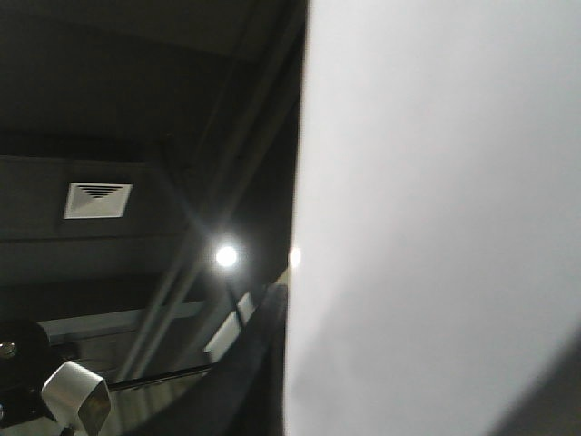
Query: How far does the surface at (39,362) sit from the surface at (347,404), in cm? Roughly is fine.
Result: I'd say 36 cm.
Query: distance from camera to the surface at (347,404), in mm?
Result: I'd estimate 73 mm.
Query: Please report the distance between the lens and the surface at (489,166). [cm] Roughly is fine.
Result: About 5 cm.
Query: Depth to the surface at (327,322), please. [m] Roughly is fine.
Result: Estimated at 0.08 m.
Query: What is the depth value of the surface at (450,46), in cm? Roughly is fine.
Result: Roughly 5 cm.
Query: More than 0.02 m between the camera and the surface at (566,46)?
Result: Yes
